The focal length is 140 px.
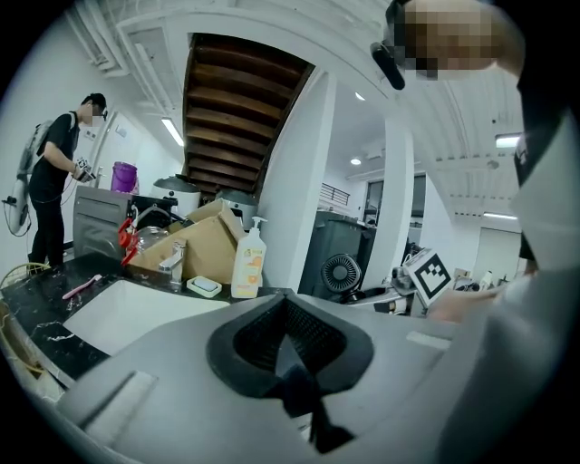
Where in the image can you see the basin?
(128, 313)

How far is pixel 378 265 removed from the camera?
1152 millimetres

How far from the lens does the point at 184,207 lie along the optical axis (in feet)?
3.94

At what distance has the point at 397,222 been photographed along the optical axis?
104.8 cm

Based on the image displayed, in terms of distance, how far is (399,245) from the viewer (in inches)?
40.76

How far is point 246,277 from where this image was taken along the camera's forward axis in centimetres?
46.6

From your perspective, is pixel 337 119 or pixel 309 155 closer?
pixel 309 155

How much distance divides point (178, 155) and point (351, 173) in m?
6.58

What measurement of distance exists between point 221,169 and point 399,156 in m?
2.46

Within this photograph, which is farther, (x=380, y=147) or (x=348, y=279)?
(x=380, y=147)

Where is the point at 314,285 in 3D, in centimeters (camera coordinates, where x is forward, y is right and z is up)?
(106.2, 21.7, -44.7)

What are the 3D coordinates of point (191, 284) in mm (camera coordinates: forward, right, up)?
(433, -365, -203)

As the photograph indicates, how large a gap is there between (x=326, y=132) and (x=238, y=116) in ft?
4.25

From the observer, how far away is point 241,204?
1.49 m

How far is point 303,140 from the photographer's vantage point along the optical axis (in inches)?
44.99

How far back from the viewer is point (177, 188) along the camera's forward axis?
1.11 meters

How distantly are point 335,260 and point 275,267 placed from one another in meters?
0.99

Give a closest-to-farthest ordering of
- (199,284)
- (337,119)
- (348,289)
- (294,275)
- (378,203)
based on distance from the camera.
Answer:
1. (348,289)
2. (199,284)
3. (294,275)
4. (337,119)
5. (378,203)
